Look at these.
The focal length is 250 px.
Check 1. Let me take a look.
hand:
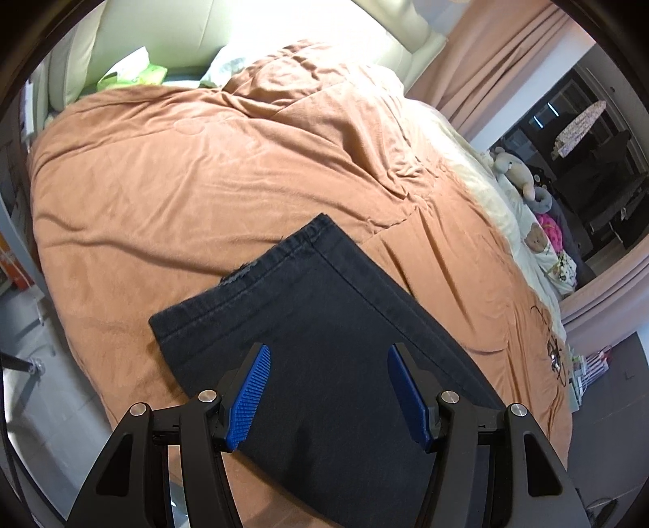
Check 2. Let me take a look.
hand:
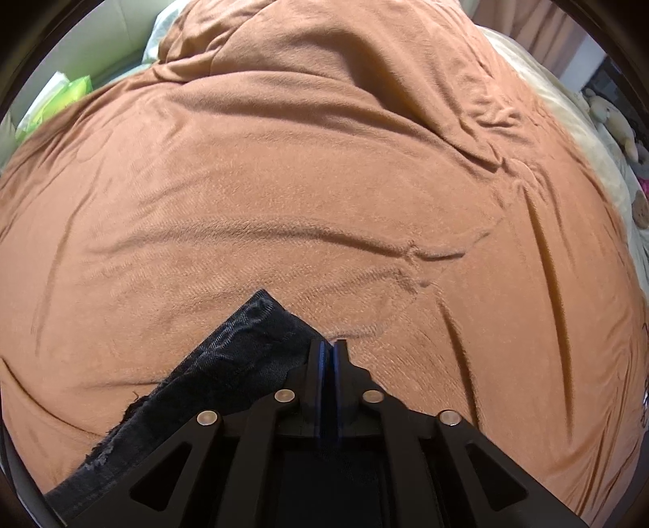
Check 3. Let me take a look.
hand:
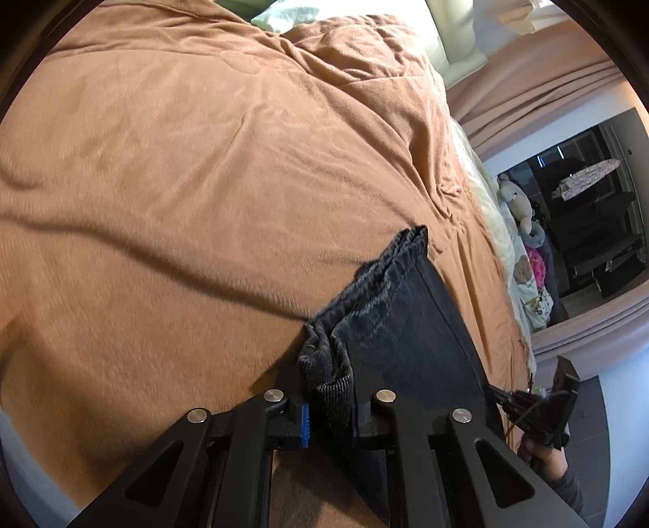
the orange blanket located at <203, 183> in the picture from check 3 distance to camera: 0.111 metres
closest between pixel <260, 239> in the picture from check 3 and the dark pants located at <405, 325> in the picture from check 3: pixel <260, 239> in the picture from check 3
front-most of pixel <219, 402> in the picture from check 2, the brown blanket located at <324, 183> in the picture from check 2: pixel <219, 402> in the picture from check 2
